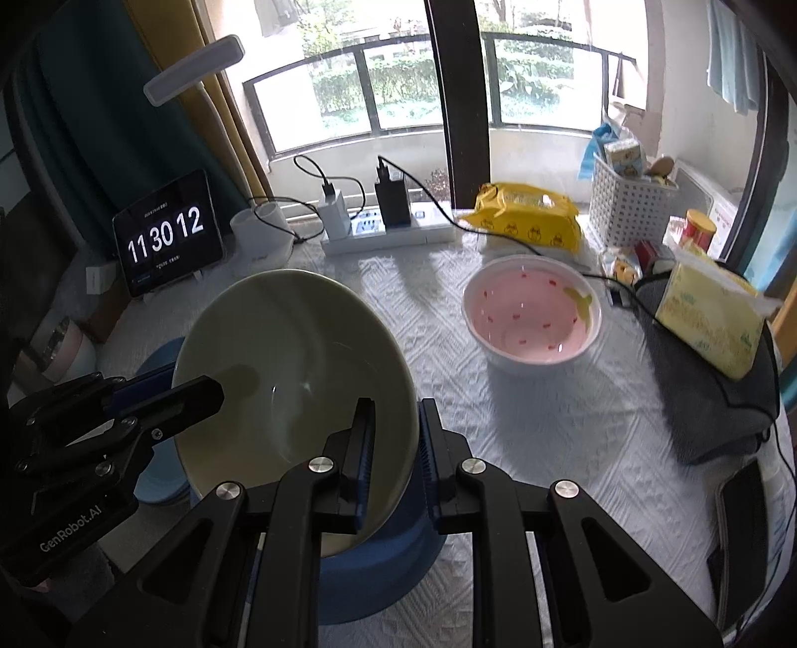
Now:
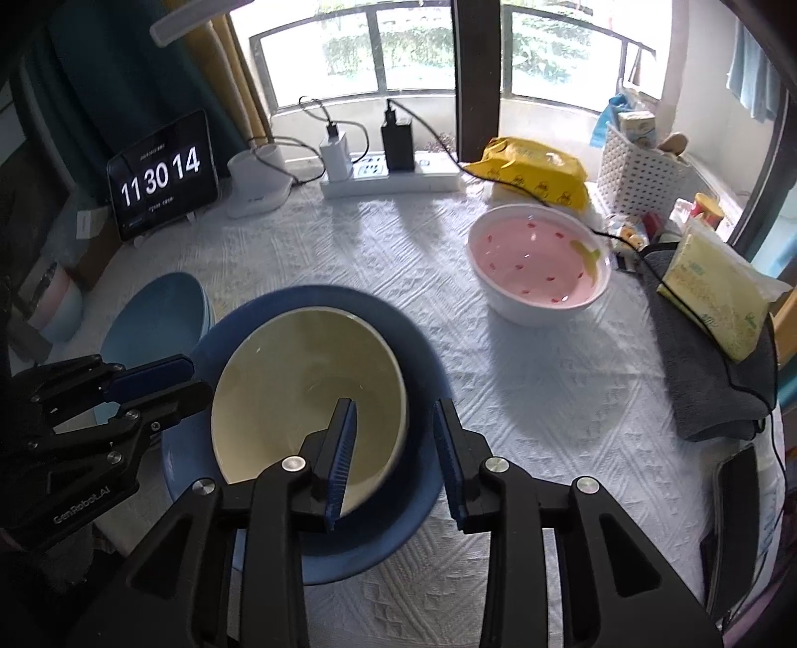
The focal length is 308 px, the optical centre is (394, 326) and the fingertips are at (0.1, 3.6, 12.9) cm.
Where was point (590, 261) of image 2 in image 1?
[583, 306]
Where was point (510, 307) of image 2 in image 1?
[507, 363]
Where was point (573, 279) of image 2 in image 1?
[567, 325]
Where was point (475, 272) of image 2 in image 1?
[471, 335]
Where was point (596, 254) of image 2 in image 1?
[588, 299]
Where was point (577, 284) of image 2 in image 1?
[571, 329]
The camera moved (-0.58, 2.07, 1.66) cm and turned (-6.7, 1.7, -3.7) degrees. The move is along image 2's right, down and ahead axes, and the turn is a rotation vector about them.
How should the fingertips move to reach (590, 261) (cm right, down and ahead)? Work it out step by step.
In image 1: (583, 306)
Lens distortion: too large to triangulate
Estimated depth ≈ 21.8 cm
Right of the camera ≈ 16.7 cm
Down from the camera ≈ -5.5 cm
Offset = (right, down, depth) − fingertips = (16.7, -5.5, 21.8) − (0.1, 3.6, 12.9) = (16.6, -9.1, 8.9) cm
Would the fingertips close on that exact spot? no
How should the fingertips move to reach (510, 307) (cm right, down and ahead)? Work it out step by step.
In image 1: (507, 363)
Lens distortion: too large to triangulate
Estimated depth ≈ 20.7 cm
Right of the camera ≈ 8.2 cm
Down from the camera ≈ -1.3 cm
Offset = (right, down, depth) − fingertips = (8.2, -1.3, 20.7) − (0.1, 3.6, 12.9) = (8.1, -4.9, 7.8) cm
Would the fingertips close on that exact spot? no
